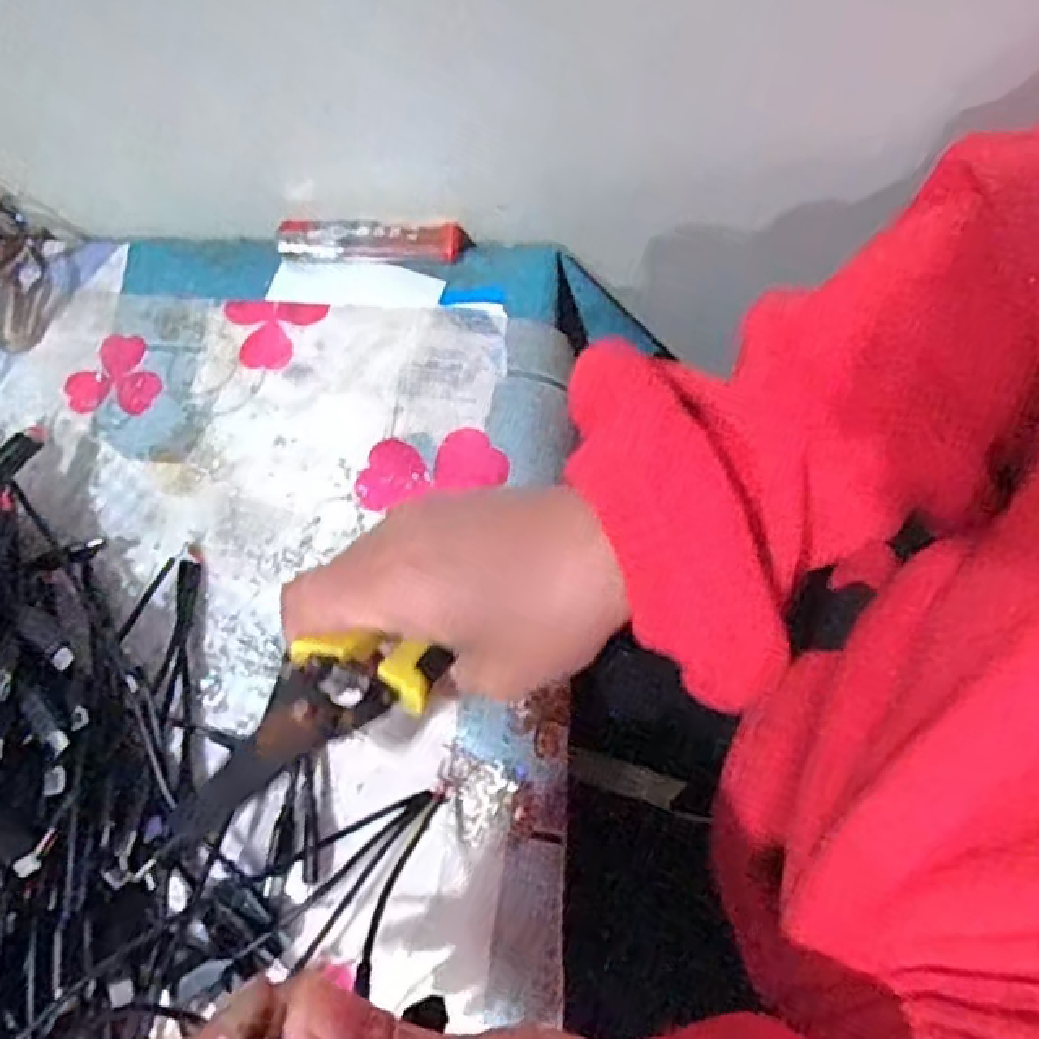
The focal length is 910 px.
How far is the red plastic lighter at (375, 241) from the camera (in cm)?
42.3
